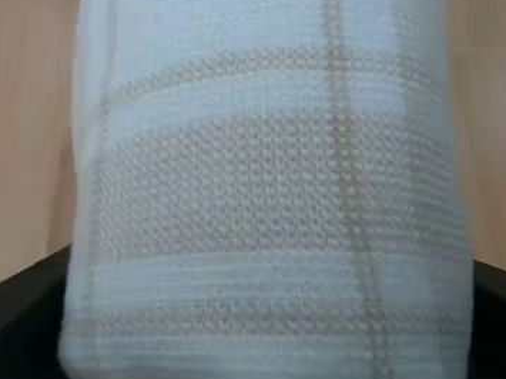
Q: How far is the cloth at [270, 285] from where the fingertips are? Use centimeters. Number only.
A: 3.8
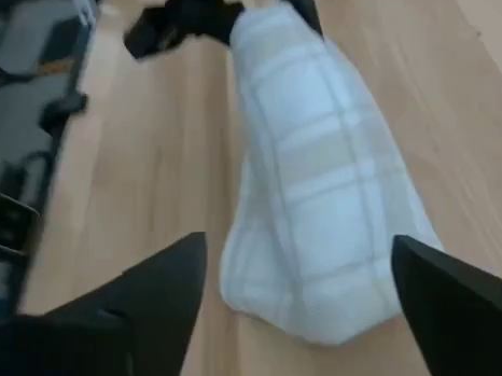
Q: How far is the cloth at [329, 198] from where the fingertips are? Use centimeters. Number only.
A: 6.7
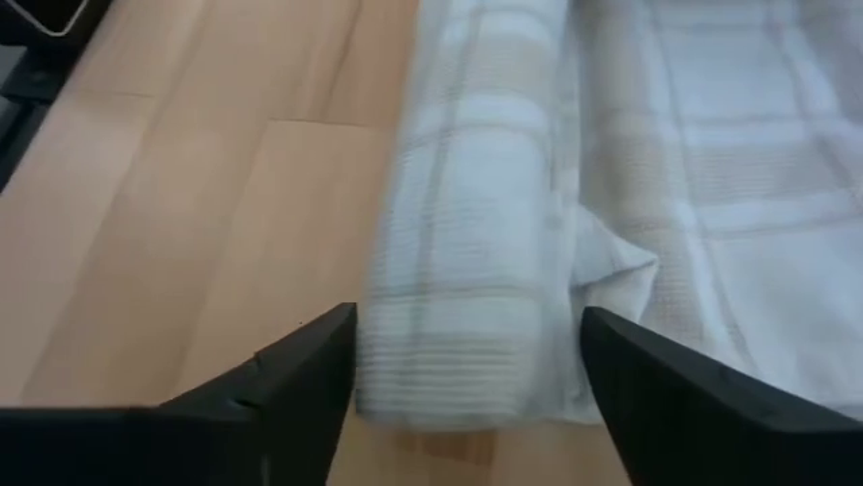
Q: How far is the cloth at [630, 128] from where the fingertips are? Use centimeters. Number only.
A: 8.8
